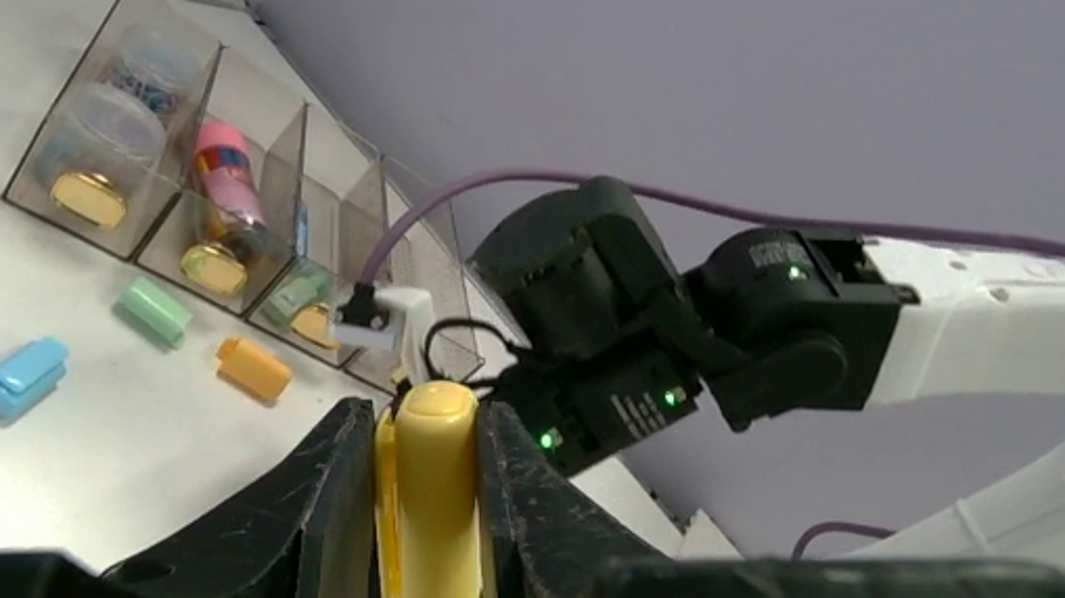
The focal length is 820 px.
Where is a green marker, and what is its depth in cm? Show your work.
Position in the image: (147, 306)
Opposite edges: (123, 291), (184, 332)
Apparent size = sqrt((184 - 123)^2 + (332 - 291)^2) = 73 px
Actual size: about 4.0 cm
Depth = focal length * actual size / apparent size = 820 * 4.0 / 73 = 44.9 cm
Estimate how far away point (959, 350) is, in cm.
34.2
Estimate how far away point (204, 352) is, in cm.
48.7
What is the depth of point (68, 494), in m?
0.369
